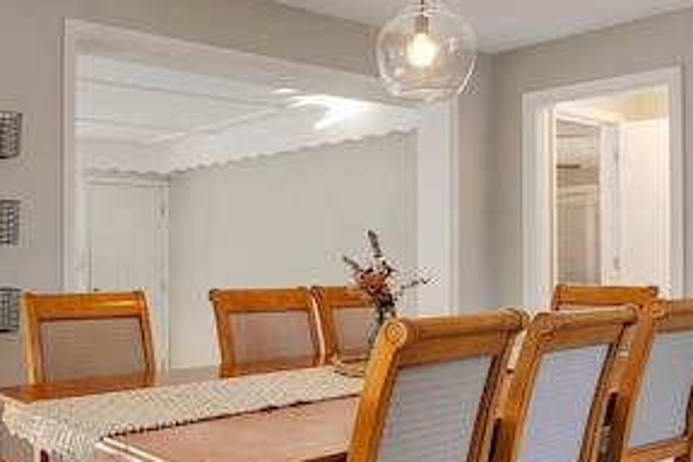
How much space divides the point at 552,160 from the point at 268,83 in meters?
1.94

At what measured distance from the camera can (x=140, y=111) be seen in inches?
239

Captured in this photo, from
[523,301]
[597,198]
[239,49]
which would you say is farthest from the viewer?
[597,198]

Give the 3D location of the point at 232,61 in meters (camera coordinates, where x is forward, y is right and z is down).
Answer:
(3.92, -0.58, -0.84)

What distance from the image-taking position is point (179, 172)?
779cm

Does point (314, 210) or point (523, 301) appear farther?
point (314, 210)

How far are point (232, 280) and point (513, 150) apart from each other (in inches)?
116

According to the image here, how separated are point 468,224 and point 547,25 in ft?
4.08

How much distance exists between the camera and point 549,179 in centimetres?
517

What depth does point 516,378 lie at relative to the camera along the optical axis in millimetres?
1884

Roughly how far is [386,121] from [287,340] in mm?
2932

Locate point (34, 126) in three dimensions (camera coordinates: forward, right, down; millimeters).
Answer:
(3152, -1301, -441)

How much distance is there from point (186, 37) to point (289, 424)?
2366 millimetres

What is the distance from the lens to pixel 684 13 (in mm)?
4553

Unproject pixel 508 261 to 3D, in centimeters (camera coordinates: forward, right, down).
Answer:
(523, 99, 20)

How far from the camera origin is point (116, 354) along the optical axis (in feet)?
8.46

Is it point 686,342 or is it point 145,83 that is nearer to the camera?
point 686,342

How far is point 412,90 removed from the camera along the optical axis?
9.09ft

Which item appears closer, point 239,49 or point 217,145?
point 239,49

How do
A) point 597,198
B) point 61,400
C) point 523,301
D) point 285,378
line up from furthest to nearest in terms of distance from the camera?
1. point 597,198
2. point 523,301
3. point 285,378
4. point 61,400

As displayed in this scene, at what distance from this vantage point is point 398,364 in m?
1.45

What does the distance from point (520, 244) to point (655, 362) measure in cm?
275

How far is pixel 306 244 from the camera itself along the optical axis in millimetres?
6423
